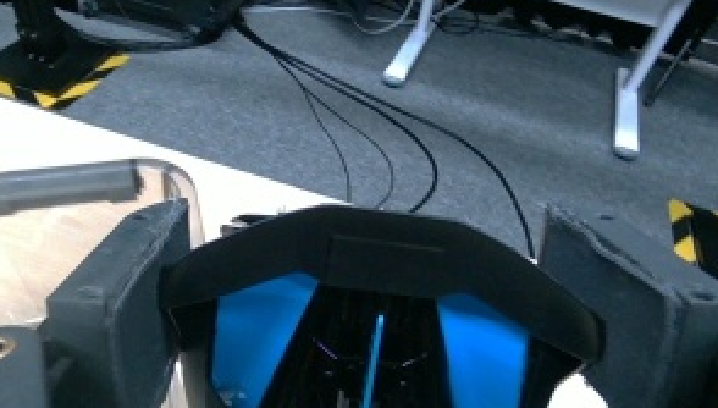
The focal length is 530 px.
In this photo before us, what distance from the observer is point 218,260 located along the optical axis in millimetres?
74

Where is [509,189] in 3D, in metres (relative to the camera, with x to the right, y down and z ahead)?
(0.409, -0.041, 1.496)

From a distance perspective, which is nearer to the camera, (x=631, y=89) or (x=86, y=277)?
(x=86, y=277)

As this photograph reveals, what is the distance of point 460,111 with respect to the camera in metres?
1.720

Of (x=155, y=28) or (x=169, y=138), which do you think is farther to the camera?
(x=155, y=28)

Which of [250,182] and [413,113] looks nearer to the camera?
[250,182]

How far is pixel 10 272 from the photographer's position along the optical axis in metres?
0.331

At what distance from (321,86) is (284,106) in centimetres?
16.5

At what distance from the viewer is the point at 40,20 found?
4.796 feet

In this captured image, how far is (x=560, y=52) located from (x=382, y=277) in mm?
2228

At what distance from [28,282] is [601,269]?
1.223ft

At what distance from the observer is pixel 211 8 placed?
170.3 cm

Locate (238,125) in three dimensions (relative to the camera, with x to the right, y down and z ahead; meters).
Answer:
(-0.352, -0.226, 1.511)

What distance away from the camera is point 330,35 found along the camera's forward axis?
1.939 metres

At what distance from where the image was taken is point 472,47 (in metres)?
2.011

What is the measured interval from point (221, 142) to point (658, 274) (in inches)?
57.20

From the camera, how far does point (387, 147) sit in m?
1.539
